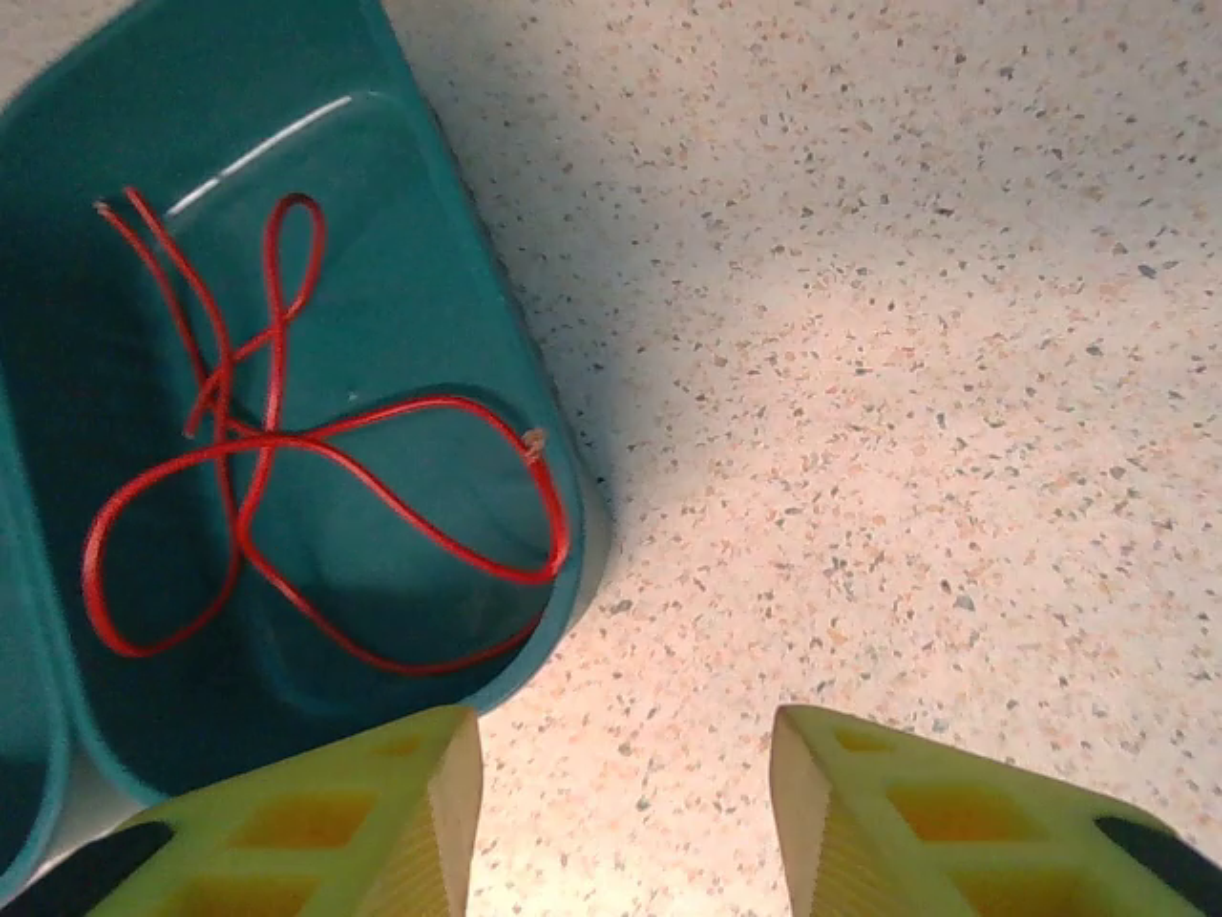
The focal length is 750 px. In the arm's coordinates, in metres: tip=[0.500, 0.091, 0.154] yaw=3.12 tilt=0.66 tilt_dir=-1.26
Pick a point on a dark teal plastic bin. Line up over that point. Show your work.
Dark teal plastic bin: pixel (222, 106)
Spot straight below the gripper: (738, 649)
Offset right in the image ≈ -0.175 m
Offset up in the image ≈ 0.193 m
Image right, in the arm's axes = (cos(yaw), sin(yaw)) = (cos(3.12), sin(3.12)) = (-1.000, 0.022)
Image up, in the arm's axes = (-sin(yaw), cos(yaw)) = (-0.022, -1.000)
Move = offset right × image right + offset up × image up = -0.175 × (-1.000, 0.022) + 0.193 × (-0.022, -1.000) = (0.171, -0.197) m
Target = tip + move = (0.500, 0.091) + (0.171, -0.197) = (0.671, -0.106) m
Length of the move = √(0.171² + (-0.197)²) = 0.261 m
Already lined up (within 0.02 m)? 0.261 ≥ 0.02, so no
